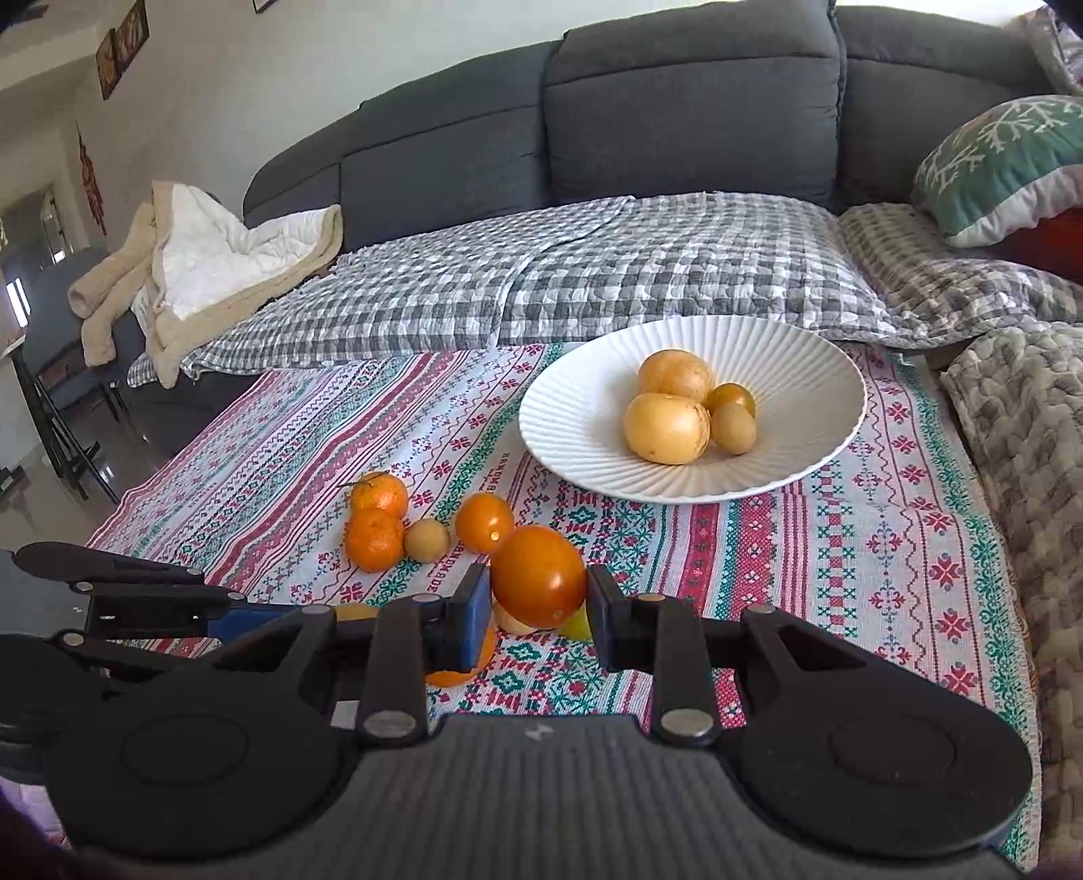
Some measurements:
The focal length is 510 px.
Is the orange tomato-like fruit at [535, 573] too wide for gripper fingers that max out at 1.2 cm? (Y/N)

Y

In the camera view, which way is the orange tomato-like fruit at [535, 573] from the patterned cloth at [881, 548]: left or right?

left

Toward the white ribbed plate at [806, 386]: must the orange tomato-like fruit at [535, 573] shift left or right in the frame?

right

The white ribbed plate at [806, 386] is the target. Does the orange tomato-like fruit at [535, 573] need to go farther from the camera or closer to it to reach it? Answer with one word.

farther

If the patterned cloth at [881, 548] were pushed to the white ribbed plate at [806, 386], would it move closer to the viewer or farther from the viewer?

farther

